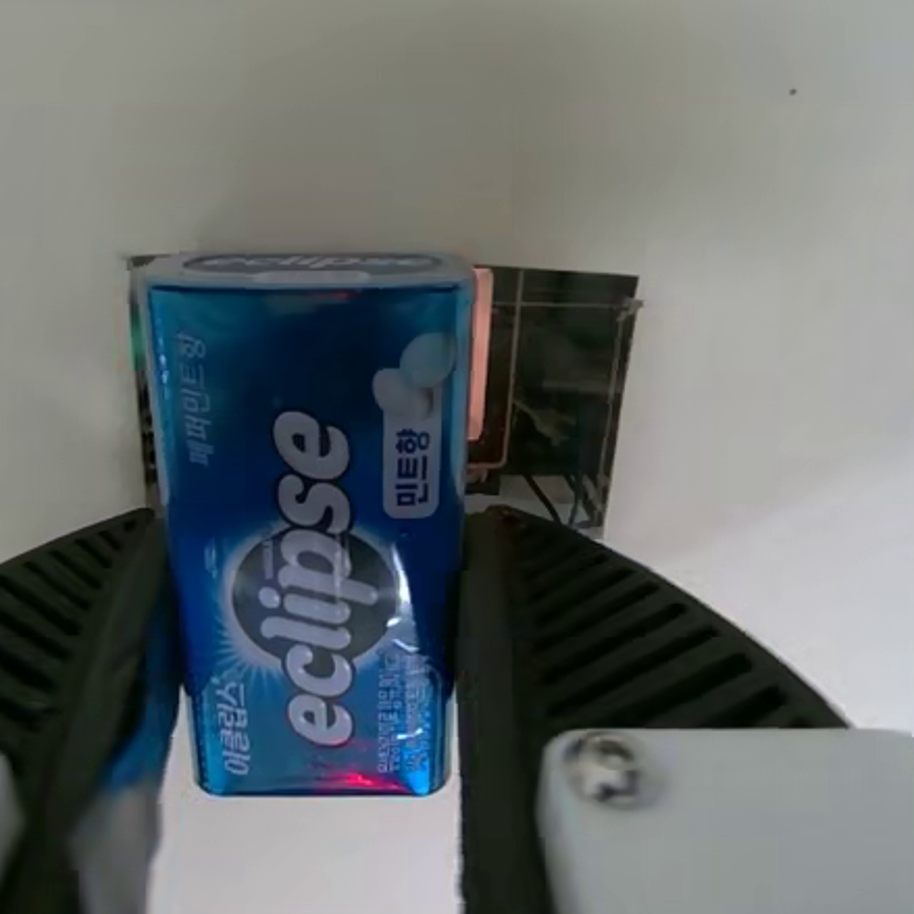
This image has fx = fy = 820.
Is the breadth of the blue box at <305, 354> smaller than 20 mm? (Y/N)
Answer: N
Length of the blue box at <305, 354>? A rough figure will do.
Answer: Roughly 76 mm
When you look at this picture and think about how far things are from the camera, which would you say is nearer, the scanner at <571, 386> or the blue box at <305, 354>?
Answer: The blue box
